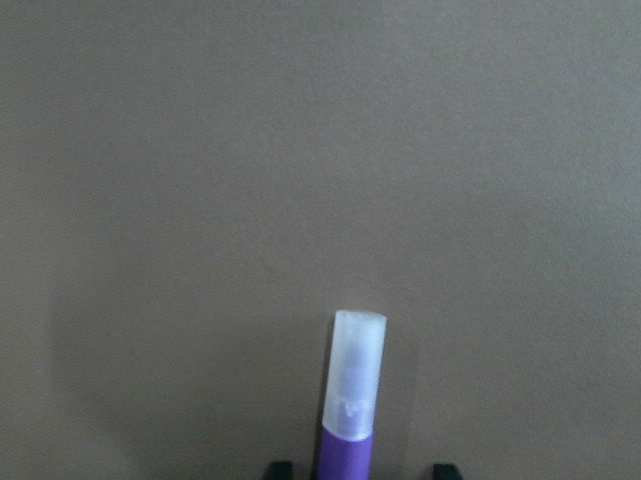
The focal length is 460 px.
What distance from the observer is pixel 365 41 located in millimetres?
144

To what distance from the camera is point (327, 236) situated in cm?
14.7

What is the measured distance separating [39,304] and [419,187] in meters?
0.125

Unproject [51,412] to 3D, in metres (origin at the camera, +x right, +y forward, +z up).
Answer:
(-0.086, 0.147, -0.056)

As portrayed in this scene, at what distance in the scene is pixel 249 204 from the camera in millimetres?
146

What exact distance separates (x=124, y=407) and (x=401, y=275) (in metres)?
0.098

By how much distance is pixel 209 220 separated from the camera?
0.146 meters

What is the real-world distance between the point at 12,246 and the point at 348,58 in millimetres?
120

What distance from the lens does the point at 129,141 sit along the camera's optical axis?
5.66 inches

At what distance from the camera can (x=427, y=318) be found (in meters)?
0.149

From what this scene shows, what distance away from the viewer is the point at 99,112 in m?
0.143

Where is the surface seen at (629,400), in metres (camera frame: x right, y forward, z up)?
(0.102, 0.152, -0.054)

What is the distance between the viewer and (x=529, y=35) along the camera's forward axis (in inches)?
5.74

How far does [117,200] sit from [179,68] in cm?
4.5

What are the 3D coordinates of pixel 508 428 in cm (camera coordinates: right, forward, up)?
(6.1, 15.0, -6.2)

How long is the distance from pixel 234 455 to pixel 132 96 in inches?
4.65

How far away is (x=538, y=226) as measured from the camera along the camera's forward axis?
149mm

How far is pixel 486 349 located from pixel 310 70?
4.15 inches
